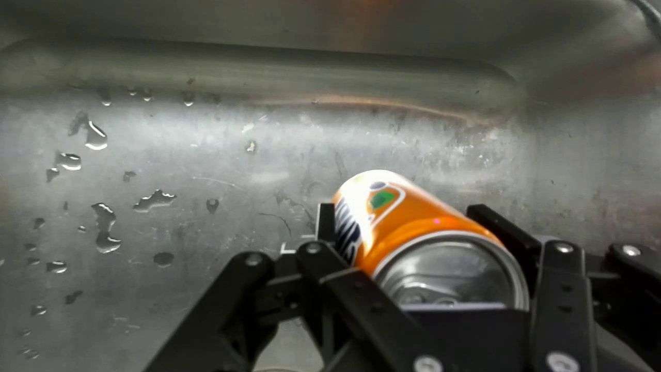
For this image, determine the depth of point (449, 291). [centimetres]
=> Point (449, 291) lies at roughly 11.9 centimetres from the camera.
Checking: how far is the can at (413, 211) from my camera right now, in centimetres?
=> Relative to the camera, the can at (413, 211) sits at a depth of 13.0 centimetres.
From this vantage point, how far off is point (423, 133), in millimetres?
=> From where the picture was taken, point (423, 133) is about 263 millimetres away.
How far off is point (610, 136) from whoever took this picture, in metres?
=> The camera sees point (610, 136) at a depth of 0.195 metres.
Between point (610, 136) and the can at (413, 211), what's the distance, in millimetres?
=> The actual distance between point (610, 136) and the can at (413, 211) is close to 137 millimetres.
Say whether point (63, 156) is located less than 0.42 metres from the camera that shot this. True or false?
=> true
